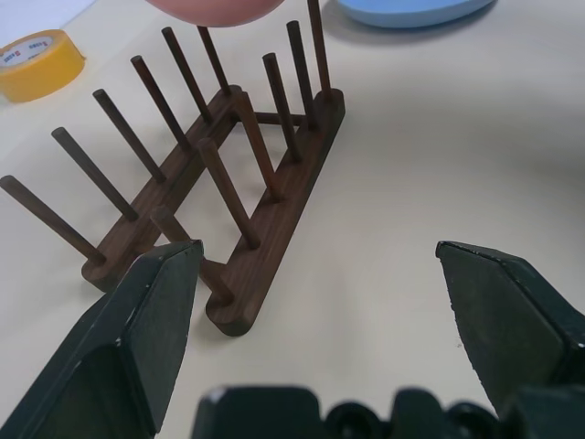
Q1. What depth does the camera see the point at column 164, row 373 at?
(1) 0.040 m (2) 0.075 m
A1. 2

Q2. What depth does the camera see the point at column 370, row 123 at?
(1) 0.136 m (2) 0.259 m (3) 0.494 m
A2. 2

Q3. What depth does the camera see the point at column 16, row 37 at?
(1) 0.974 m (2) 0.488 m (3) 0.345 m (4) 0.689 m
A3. 2

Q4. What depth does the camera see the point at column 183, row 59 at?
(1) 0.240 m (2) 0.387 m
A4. 1

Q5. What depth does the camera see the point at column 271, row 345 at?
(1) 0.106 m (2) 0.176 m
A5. 2

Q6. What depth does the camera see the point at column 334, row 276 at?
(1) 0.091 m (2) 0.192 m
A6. 2

